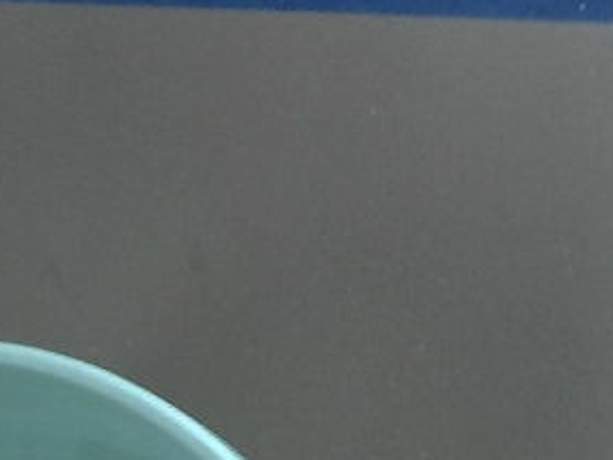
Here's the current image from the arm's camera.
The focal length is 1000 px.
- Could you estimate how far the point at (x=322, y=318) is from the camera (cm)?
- 22.6 cm
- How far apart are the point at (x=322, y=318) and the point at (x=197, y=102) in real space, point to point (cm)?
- 5.9 cm
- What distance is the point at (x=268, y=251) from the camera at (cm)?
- 22.9 cm
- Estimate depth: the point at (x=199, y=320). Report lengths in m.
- 0.228 m
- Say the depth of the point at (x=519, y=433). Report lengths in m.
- 0.217 m
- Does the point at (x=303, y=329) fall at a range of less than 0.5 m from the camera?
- yes
